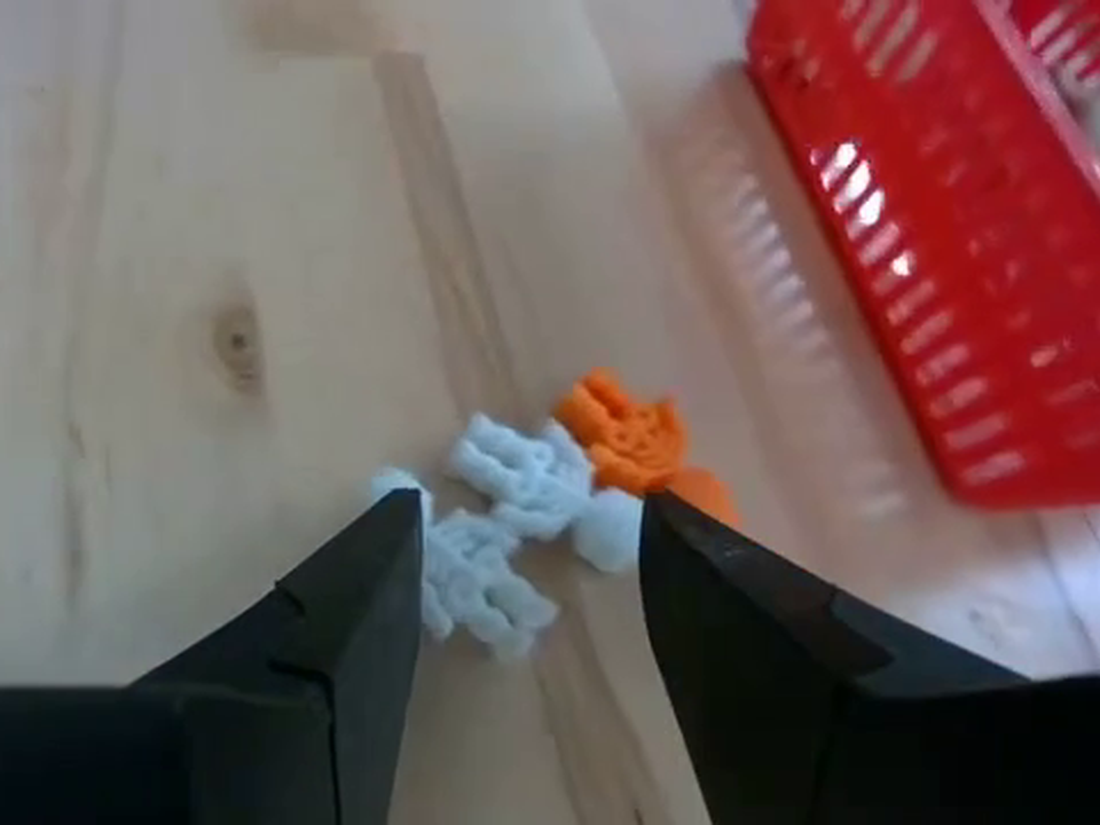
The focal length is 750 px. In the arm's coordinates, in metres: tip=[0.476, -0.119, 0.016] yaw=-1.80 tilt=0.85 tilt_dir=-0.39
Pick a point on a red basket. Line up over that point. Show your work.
Red basket: at (1027, 262)
Where the gripper would land: (533, 553)
Error right in the image ≈ 0.075 m
Error up in the image ≈ 0.042 m
Image right, in the arm's axes = (cos(yaw), sin(yaw)) = (cos(-1.80), sin(-1.80)) = (-0.227, -0.974)
Image up, in the arm's axes = (-sin(yaw), cos(yaw)) = (0.974, -0.227)
Move = error right · image right + error up · image up = 0.075 · (-0.227, -0.974) + 0.042 · (0.974, -0.227) = (0.024, -0.083) m
Goal = tip + move = (0.476, -0.119) + (0.024, -0.083) = (0.500, -0.202) m
Length of the move = √(0.024² + (-0.083)²) = 0.086 m
Lined up already (within 0.02 m)? 0.086 ≥ 0.02, so no
